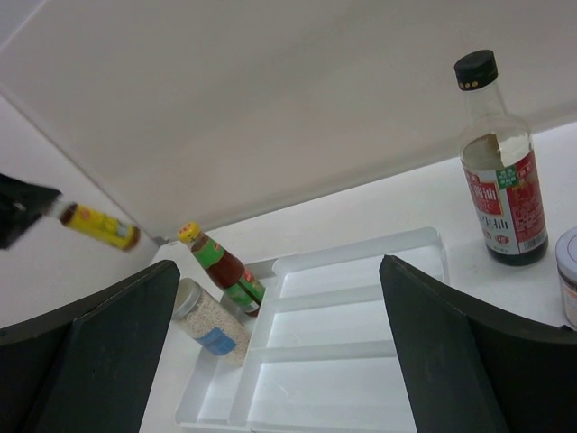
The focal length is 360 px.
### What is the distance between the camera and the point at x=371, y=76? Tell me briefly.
The camera is 22.5 inches from the point at x=371, y=76.

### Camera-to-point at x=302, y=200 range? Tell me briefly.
Somewhere near 31.4 inches.

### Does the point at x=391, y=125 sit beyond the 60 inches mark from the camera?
no

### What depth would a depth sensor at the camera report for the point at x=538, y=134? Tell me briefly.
21.3 inches, roughly.

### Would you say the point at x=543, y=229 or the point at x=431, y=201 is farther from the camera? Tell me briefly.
The point at x=431, y=201, I'd say.

